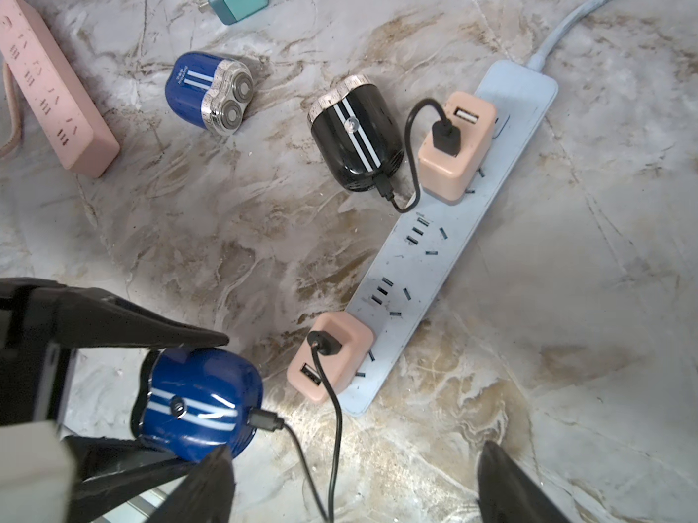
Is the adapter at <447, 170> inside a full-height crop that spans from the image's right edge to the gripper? yes
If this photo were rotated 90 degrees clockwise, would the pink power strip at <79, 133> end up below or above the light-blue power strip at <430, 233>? above
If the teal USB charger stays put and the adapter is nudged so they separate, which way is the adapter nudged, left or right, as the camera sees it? right
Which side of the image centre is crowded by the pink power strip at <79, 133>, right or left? left
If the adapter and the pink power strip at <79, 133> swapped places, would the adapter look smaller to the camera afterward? yes
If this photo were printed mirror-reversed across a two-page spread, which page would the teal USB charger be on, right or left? right
